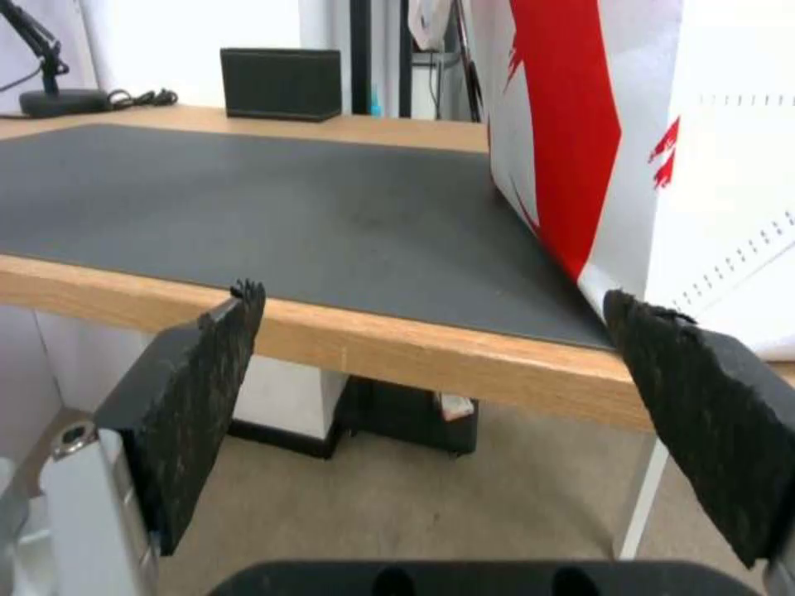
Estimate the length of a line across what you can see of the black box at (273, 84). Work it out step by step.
True span ≈ 22.4 cm
Opposite edges: (224, 84), (341, 86)
Apparent span = sqrt((341 - 224)^2 + (86 - 84)^2) = 117 px
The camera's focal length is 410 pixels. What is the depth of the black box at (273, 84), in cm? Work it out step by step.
Distance = focal length * true span / apparent span = 410 * 22.4 / 117 = 78.5 cm
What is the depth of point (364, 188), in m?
0.421
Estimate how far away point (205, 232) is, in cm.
32.1
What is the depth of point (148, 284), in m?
0.255
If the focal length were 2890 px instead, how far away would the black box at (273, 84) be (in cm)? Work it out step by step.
Distance = focal length * true span / apparent span = 2890 * 22.4 / 117 = 553.3 cm
